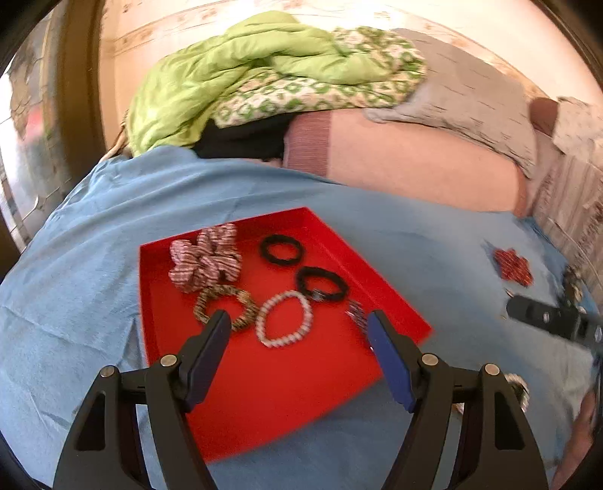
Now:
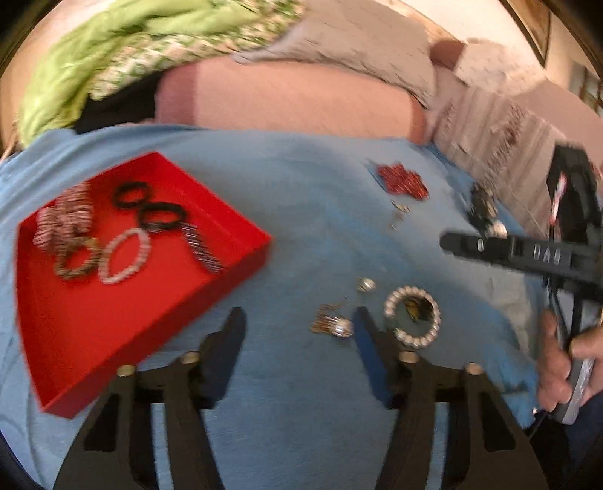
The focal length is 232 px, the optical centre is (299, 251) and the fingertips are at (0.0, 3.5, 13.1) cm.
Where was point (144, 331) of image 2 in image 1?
[324, 412]
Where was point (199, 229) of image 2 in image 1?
[360, 306]
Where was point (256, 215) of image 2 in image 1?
[412, 299]
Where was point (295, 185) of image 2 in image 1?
[432, 265]
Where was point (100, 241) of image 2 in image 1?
[252, 297]
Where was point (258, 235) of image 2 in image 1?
[421, 323]
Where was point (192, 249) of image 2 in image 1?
[361, 329]
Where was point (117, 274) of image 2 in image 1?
[276, 338]
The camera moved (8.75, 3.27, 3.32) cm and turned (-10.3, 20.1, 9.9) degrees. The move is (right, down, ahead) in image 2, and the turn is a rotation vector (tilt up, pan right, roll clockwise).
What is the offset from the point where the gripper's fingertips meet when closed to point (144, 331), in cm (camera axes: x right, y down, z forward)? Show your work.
Same point in image 1: (324, 412)
Lens distortion: too large to triangulate
Depth ≈ 11.5 cm
Right of the camera ≈ -9.8 cm
Down from the camera ≈ 5.0 cm
Offset = (right, down, depth) − fingertips = (-9.8, 5.0, 11.5) − (0.0, 3.5, 13.1) = (-9.8, 1.5, -1.6) cm
Would the fingertips close on that exact spot? no
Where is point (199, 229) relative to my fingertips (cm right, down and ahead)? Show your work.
Same point in image 1: (360, 306)
Lens distortion: too large to triangulate
Depth ≈ 22.8 cm
Right of the camera ≈ -10.6 cm
Down from the camera ≈ -2.3 cm
Offset = (right, down, depth) − fingertips = (-10.6, -2.3, 22.8) − (0.0, 3.5, 13.1) = (-10.6, -5.8, 9.7) cm
Would the fingertips close on that exact spot? no
